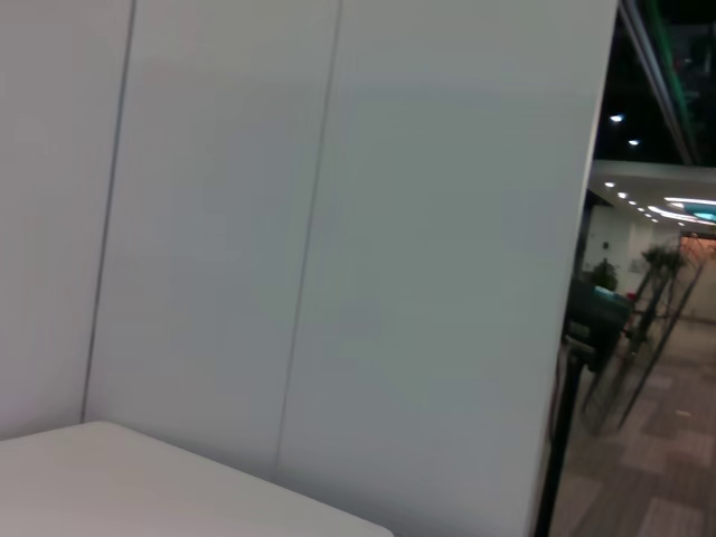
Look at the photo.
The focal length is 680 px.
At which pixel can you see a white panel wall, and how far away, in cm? (336, 225), 101.6 centimetres
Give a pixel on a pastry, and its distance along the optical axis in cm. I don't see the pastry anywhere in the frame.
